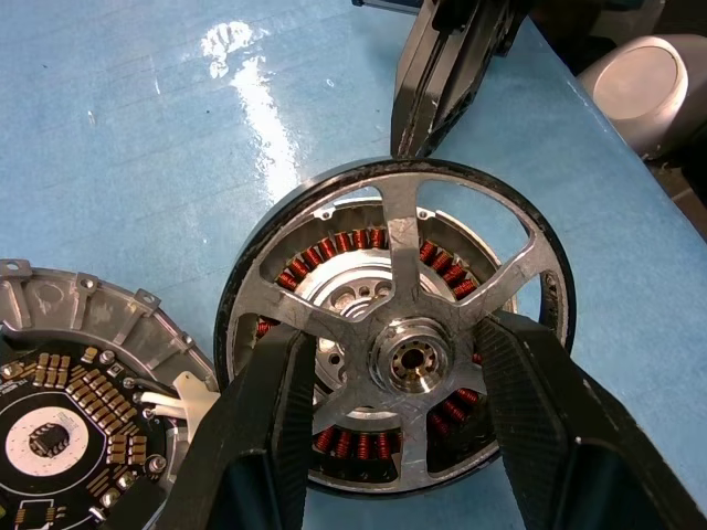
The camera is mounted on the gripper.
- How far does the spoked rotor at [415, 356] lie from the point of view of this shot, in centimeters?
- It's roughly 9.9 centimeters from the lens.
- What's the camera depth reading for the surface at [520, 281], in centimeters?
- Approximately 10.1 centimeters.
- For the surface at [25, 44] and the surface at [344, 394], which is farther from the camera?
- The surface at [25, 44] is farther.
